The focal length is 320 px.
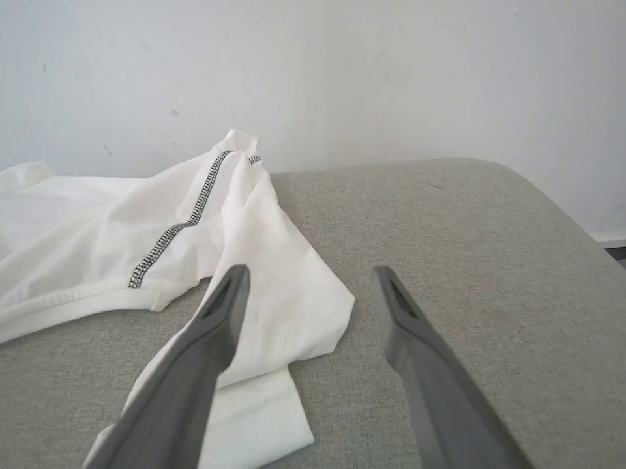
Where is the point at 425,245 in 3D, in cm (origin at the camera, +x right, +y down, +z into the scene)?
(9.3, 1.0, 26.9)

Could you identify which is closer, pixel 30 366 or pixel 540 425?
pixel 540 425

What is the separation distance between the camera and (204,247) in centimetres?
24.4

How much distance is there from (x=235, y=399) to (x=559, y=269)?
25.5 cm

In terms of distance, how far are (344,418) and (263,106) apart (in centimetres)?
40.6

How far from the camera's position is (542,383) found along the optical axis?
18.1cm

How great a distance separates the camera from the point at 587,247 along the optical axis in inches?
10.74

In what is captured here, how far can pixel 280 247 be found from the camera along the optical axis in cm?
24.0

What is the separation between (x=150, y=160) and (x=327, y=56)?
0.310 meters

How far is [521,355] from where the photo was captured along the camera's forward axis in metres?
0.194

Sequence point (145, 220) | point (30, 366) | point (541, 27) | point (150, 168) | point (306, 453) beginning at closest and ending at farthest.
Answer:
point (306, 453) < point (30, 366) < point (145, 220) < point (541, 27) < point (150, 168)

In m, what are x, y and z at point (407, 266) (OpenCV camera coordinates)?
(0.073, 0.025, 0.250)

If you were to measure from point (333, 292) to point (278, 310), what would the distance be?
38 mm

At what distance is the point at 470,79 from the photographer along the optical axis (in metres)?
0.437

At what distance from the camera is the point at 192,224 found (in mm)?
265

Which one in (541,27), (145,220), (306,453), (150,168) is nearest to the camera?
(306,453)

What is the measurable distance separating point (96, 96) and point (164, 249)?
34.8 cm

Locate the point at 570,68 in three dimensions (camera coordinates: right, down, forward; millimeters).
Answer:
(354, -230, 431)

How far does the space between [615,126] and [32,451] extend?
75.9 cm

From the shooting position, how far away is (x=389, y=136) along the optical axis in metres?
0.490

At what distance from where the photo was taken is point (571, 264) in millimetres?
255

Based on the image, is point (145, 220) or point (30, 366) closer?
point (30, 366)
